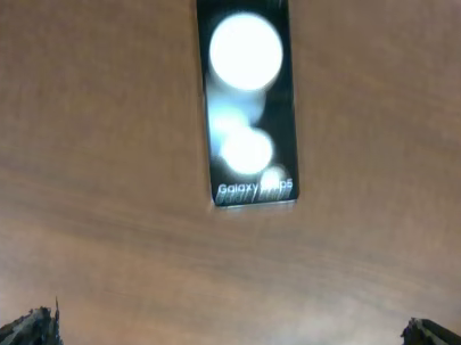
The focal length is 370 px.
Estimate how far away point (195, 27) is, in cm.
28.6
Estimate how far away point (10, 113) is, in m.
0.270
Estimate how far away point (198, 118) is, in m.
0.290
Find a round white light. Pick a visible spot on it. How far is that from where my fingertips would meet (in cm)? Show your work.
Where the fingertips would meet: at (235, 337), depth: about 9.5 cm
Round white light: at (246, 49), depth: about 29.1 cm
Ahead = object depth - fingertip depth = 29.1 - 9.5 = 19.6 cm
Right of the fingertips: about 0.7 cm
Down from the fingertips: about -15.7 cm
Straight-line distance = sqrt(ahead^2 + right^2 + down^2) = sqrt(19.6^2 + 0.7^2 + (-15.7)^2) = 25.1 cm
